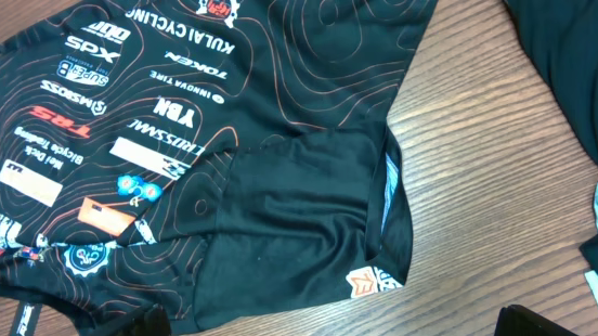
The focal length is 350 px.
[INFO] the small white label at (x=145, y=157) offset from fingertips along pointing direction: 29.6 cm
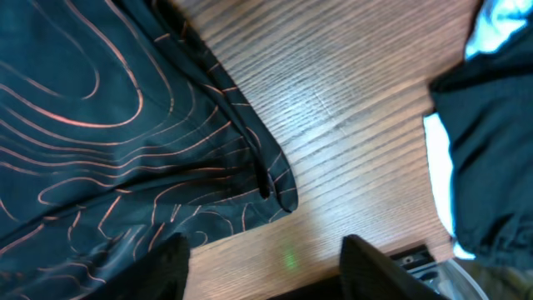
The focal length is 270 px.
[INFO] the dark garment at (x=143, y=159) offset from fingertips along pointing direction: 7.0 cm
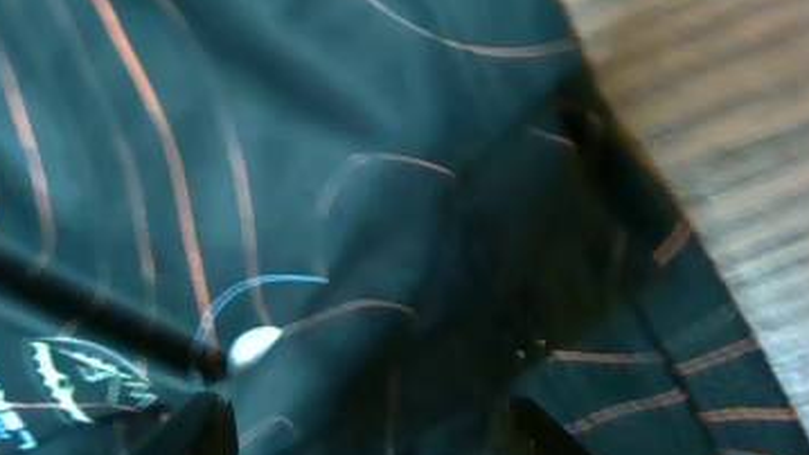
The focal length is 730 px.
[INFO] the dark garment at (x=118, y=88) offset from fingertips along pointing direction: 5.7 cm
